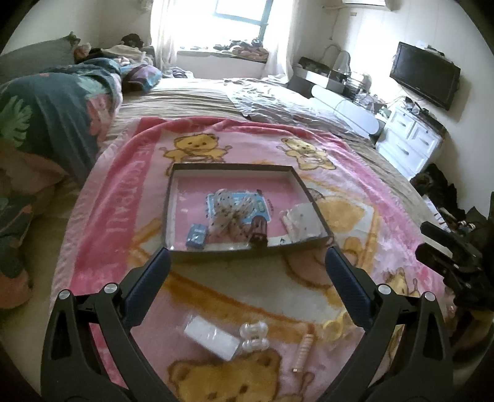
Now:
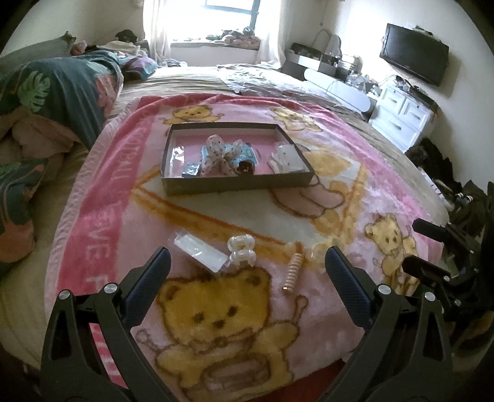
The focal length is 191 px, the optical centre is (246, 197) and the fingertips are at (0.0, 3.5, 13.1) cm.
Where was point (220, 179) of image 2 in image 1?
[231, 252]
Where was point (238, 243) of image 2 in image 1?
[251, 333]
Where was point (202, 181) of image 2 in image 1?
[210, 253]
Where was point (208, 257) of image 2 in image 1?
[219, 344]
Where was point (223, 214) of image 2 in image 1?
[233, 289]
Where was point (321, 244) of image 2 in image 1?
[332, 322]
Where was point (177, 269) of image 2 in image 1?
[188, 353]
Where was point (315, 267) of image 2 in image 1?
[324, 345]
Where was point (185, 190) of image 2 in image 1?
[191, 259]
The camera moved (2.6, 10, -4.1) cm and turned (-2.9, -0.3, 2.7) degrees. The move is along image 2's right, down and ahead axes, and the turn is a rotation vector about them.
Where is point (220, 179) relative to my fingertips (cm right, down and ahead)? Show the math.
In image 1: (231, 252)
Lens distortion: small
Without the rotation = (231, 252) rotated by (2.9, 0.3, -2.7) degrees = (235, 242)
Disparity in y = 242 - 179 = 63 px
Pixels from centre = 242 - 197 = 45 px
Depth = (focal length × move down - pixels from centre × move ahead) / disparity = (191 × 10 - 45 × (-4.1)) / 63 = (1910 - (-184.5)) / 63 = 2094.5 / 63 = 33.2 cm
Right of the camera = (x - centre x) × depth / focal length = (220 - 246) × 33.2 / 191 = -4.5 cm
Down from the camera = (y - centre y) × depth / focal length = (179 - 197) × 33.2 / 191 = -3.1 cm
From the fingertips = (right, down, depth) - fingertips = (-4.5, -3.1, 33.2) - (0.0, 3.5, 13.1) = (-4.5, -6.6, 20.1) cm
Would closing now pinch that exact spot? no
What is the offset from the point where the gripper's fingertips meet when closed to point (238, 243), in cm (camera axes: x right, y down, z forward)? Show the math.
In image 1: (251, 333)
Lens distortion: too large to triangulate
Depth ≈ 24.7 cm
Right of the camera ≈ -1.1 cm
Down from the camera ≈ 6.2 cm
From the fingertips = (right, down, depth) - fingertips = (-1.1, 6.2, 24.7) - (0.0, 3.5, 13.1) = (-1.1, 2.7, 11.6) cm
Would closing now pinch that exact spot? no
